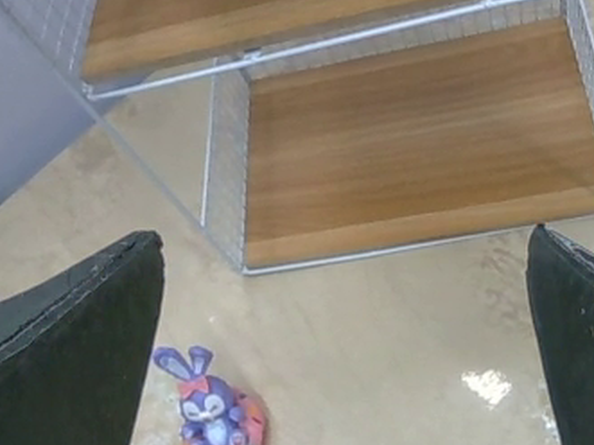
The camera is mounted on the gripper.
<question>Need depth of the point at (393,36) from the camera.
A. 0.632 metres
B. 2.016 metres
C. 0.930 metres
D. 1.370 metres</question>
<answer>A</answer>
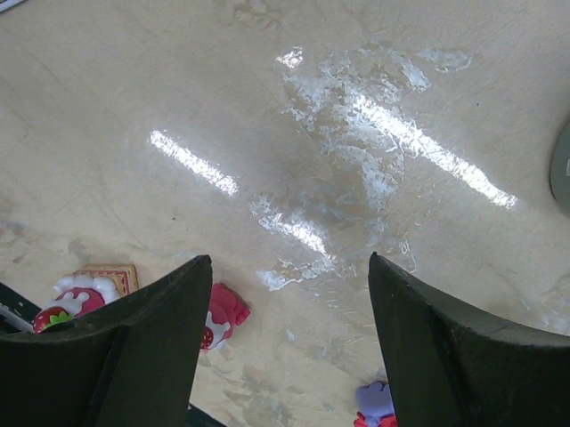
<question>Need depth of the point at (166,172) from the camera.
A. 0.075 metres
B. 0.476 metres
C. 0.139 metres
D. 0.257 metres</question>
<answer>D</answer>
